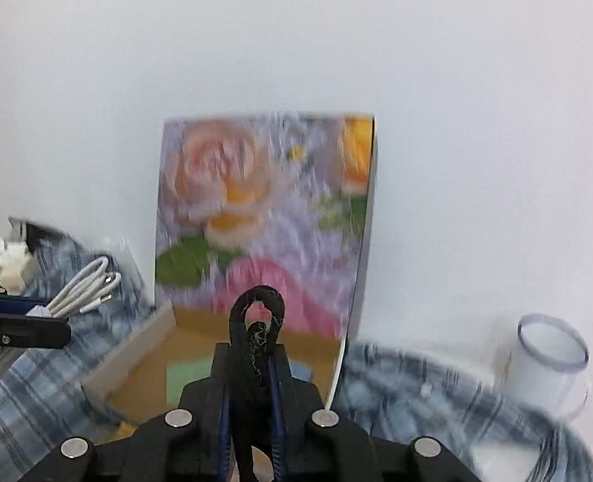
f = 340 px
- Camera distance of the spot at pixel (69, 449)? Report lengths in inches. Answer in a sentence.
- The spot at pixel (69, 449) lies at roughly 2.1 in from the camera.
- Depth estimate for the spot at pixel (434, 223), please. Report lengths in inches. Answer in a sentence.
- The spot at pixel (434, 223) has a depth from the camera of 16.0 in.
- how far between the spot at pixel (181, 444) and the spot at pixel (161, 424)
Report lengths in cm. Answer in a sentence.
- A straight line from the spot at pixel (181, 444) to the spot at pixel (161, 424) would be 0.7 cm long.
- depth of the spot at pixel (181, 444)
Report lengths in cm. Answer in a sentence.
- The z-distance from the camera to the spot at pixel (181, 444) is 6.5 cm.
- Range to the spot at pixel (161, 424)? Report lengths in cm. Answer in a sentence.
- From the viewpoint of this photo, the spot at pixel (161, 424) is 6.7 cm away.
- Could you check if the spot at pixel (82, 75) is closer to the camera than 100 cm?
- yes
